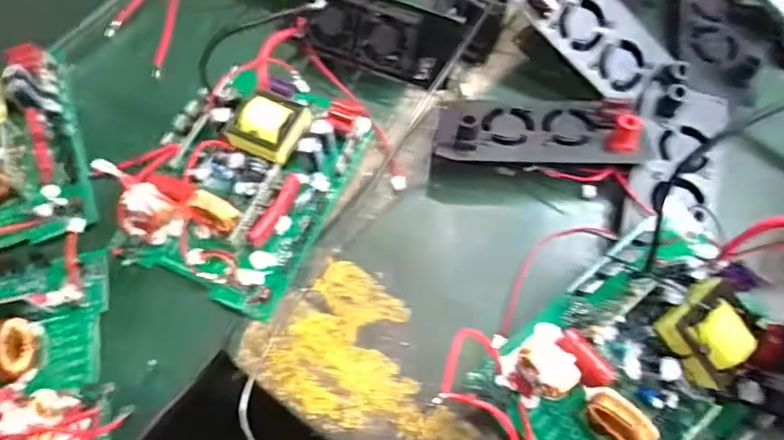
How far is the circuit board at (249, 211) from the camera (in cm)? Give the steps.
Endpoints: (293, 73), (177, 272)
Real size ≈ 15.7 cm
Size in the image = √((293 − 177)² + (272 − 73)²) = 230 px
Focal length ≈ 560 px
Distance from the camera = focal length × real size / size in the image = 560 × 15.7 / 230 = 38.2 cm
